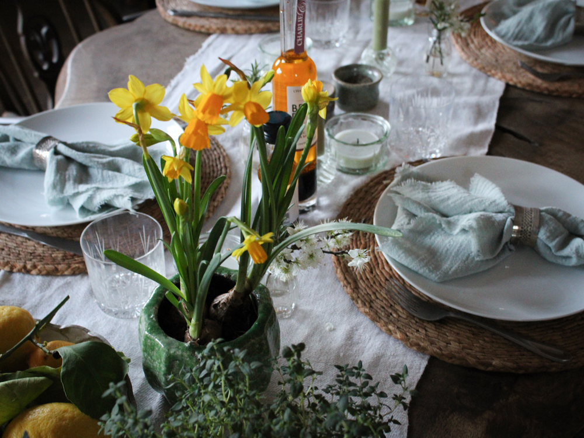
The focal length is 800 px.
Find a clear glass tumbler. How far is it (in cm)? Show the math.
Position in the image: (114, 277)
Edge pixels: (118, 316), (126, 211)
Span in the image = √((126 - 118)² + (316 - 211)²) = 105 px
Actual span ≈ 10.4 cm
Distance = focal length × actual span / span in the image = 800 × 10.4 / 105 = 79.2 cm
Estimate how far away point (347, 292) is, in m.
0.792
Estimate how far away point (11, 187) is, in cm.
90.8
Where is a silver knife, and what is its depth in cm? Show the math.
Position in the image: (221, 15)
Edge pixels: (167, 11), (278, 18)
Span in the image = √((278 - 167)² + (18 - 11)²) = 111 px
Actual span ≈ 17.8 cm
Distance = focal length × actual span / span in the image = 800 × 17.8 / 111 = 128.3 cm
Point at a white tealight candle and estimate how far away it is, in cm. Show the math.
Position in the image: (355, 149)
Edge pixels: (336, 146), (378, 151)
Span in the image = √((378 - 336)² + (151 - 146)²) = 42 px
Actual span ≈ 5.1 cm
Distance = focal length × actual span / span in the image = 800 × 5.1 / 42 = 97.1 cm
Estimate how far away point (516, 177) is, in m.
0.897
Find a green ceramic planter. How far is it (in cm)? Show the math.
Position in the image: (183, 353)
Edge pixels: (142, 351), (278, 331)
Span in the image = √((278 - 142)² + (351 - 331)²) = 137 px
Actual span ≈ 11.3 cm
Distance = focal length × actual span / span in the image = 800 × 11.3 / 137 = 66.0 cm
